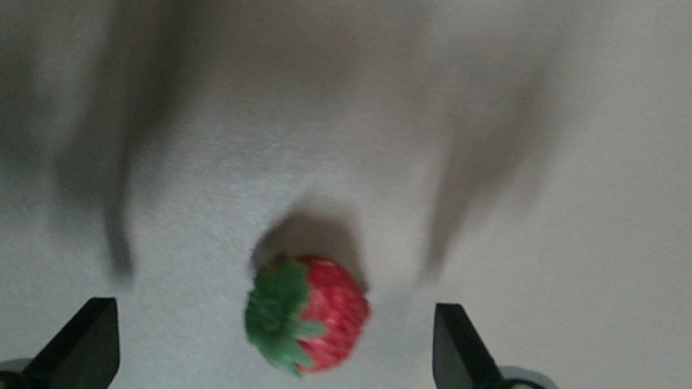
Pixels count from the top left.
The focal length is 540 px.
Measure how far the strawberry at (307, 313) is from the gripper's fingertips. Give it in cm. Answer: approx 3cm
